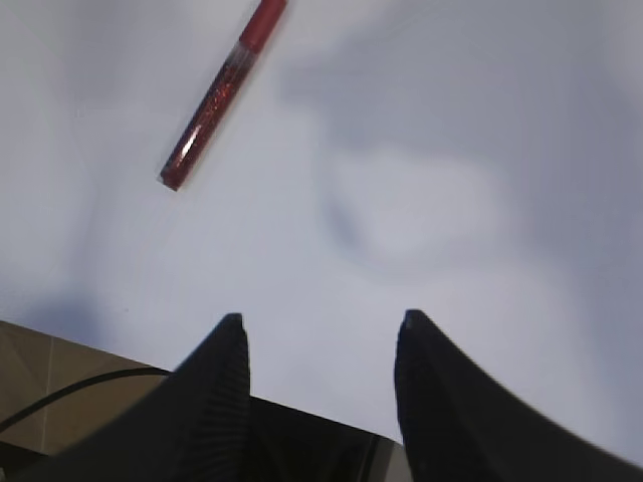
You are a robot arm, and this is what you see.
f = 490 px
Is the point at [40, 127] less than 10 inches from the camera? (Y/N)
N
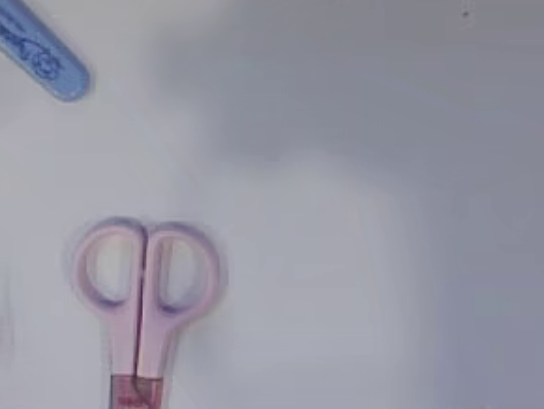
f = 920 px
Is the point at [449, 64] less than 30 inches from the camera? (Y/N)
Y
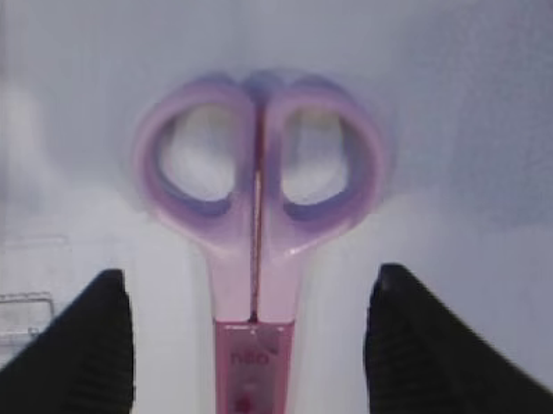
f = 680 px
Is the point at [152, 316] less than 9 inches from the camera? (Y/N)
Y
